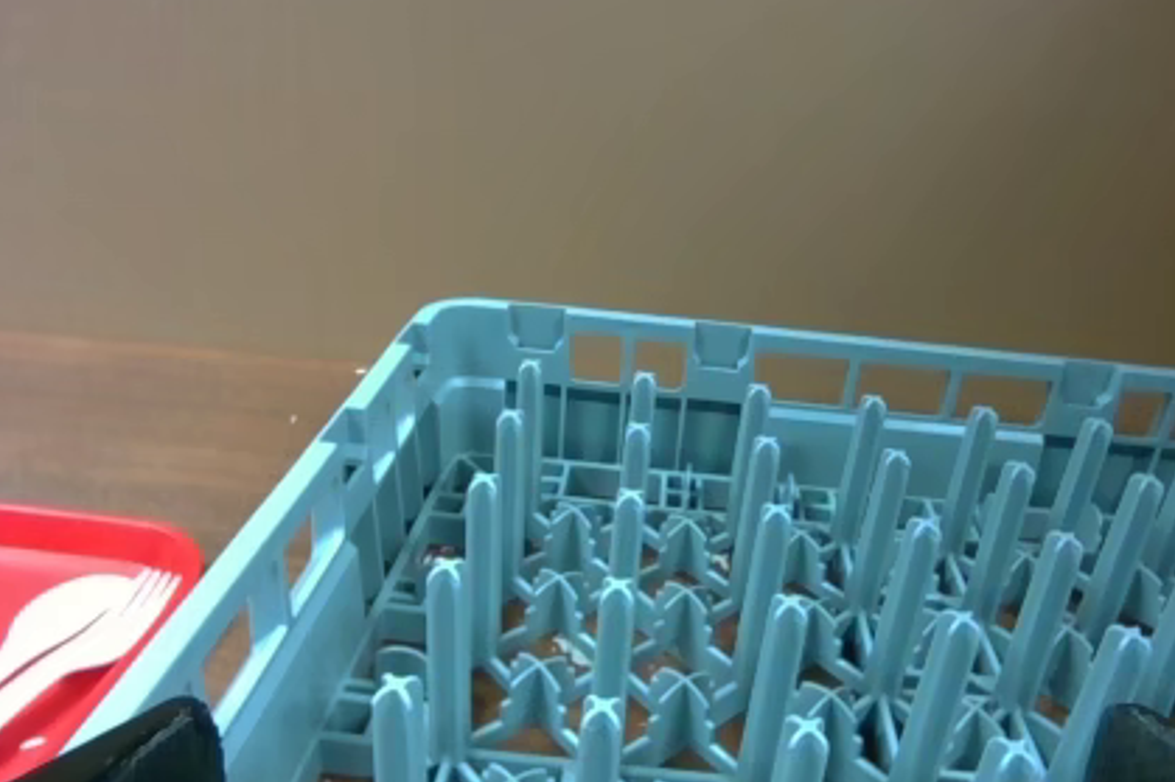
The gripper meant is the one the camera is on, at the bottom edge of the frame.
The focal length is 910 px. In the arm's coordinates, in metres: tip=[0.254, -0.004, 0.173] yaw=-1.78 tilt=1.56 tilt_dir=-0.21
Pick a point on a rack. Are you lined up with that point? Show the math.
Rack: pixel (890, 615)
Going straight down, the gripper lands: below the picture
Offset right in the picture ~ 0.106 m
Offset up in the picture ~ 0.222 m
Picture right, in the arm's axes = (cos(yaw), sin(yaw)) = (cos(-1.78), sin(-1.78)) = (-0.208, -0.978)
Picture up, in the arm's axes = (-sin(yaw), cos(yaw)) = (0.978, -0.208)
Move = offset right * picture right + offset up * picture up = 0.106 * (-0.208, -0.978) + 0.222 * (0.978, -0.208) = (0.195, -0.150) m
New position = tip + move = (0.254, -0.004) + (0.195, -0.150) = (0.449, -0.154) m
Distance to move = sqrt(0.195**2 + (-0.150)**2) = 0.246 m
Lined up (within 0.02 m)? 0.246 >= 0.02, so no
